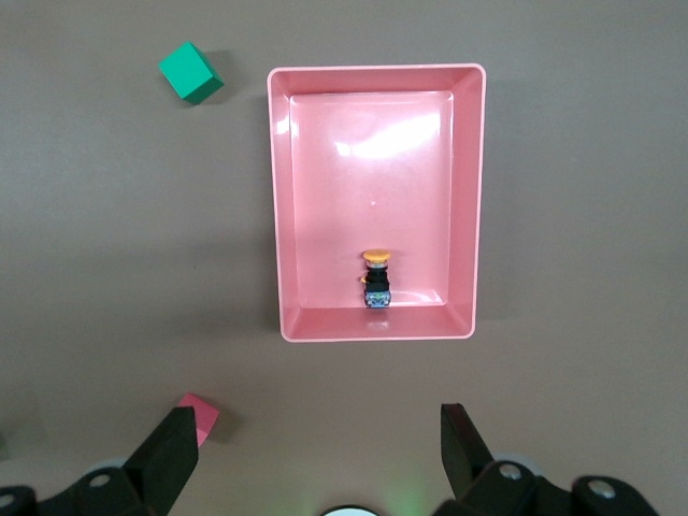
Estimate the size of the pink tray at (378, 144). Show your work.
Physical size ≈ 32.0 cm
Edges: (376, 67), (382, 339)
Size in the image = √((382 − 376)² + (339 − 67)²) = 272 px
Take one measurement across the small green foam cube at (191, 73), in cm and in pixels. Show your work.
Physical size ≈ 5.3 cm
Edges: (173, 87), (208, 61)
Size in the image = √((208 − 173)² + (87 − 61)²) = 44 px
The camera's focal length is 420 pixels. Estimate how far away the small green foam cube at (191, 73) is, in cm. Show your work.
Depth = focal length × physical size / size in the image = 420 × 5.3 / 44 = 50.6 cm
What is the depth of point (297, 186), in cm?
57.6
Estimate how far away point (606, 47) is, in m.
0.532
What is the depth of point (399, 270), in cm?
60.0
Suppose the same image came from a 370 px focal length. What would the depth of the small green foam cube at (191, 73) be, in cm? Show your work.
Depth = focal length × physical size / size in the image = 370 × 5.3 / 44 = 44.6 cm
